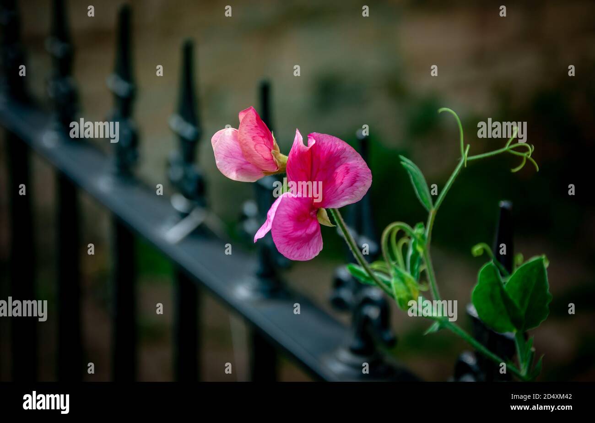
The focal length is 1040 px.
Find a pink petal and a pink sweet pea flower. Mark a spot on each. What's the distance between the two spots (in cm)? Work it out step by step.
Pink petal: at (329, 169), depth ≈ 35.0 cm
Pink sweet pea flower: at (306, 208), depth ≈ 34.6 cm
Offset across the image ≈ 1.5 cm
Depth offset = 35.0 - 34.6 = 0.4 cm
Total distance = √(offset across the image² + depth offset²) = √(1.5² + 0.4²) = 1.6 cm
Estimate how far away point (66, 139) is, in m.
1.053
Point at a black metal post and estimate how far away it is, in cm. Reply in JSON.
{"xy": [119, 228], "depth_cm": 87.8}
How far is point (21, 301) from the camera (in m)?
1.193
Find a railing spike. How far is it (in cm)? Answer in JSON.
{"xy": [124, 95], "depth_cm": 91.8}
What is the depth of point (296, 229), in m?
0.342
